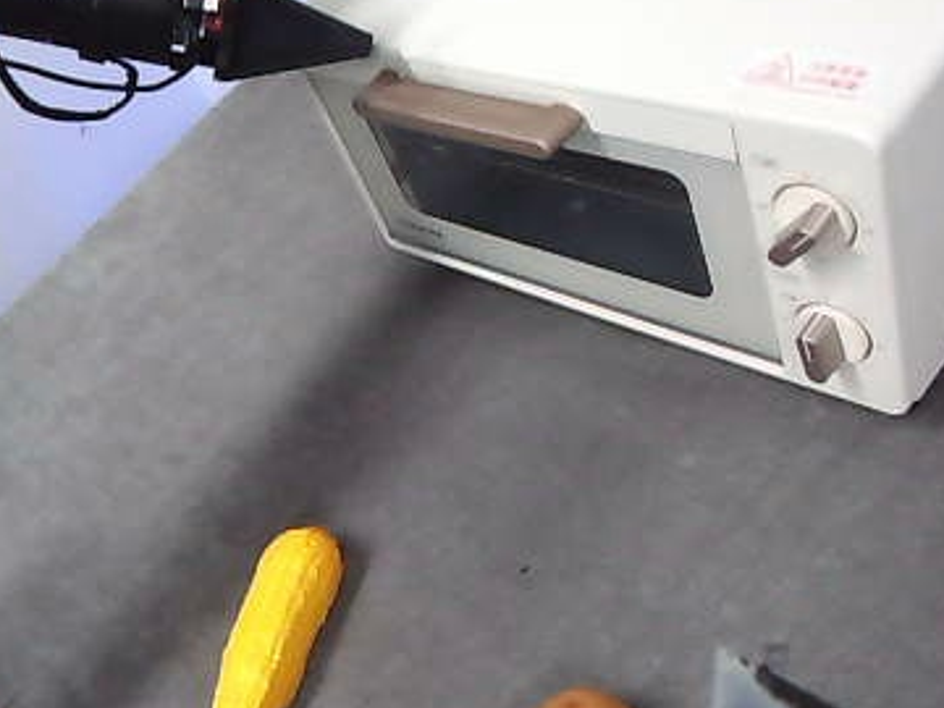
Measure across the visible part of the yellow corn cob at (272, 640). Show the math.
Real size ≈ 4.3 cm
Edges: (233, 625), (306, 653)
Size in pixels = √((306 - 233)² + (653 - 625)²) = 78 px
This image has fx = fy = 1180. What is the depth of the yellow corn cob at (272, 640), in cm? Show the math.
Depth = focal length × real size / size in pixels = 1180 × 4.3 / 78 = 65.1 cm
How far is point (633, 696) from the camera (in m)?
0.570
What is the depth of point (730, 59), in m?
0.503
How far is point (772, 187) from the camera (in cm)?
50.6
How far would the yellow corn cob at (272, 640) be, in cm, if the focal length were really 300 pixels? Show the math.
Depth = focal length × real size / size in pixels = 300 × 4.3 / 78 = 16.5 cm
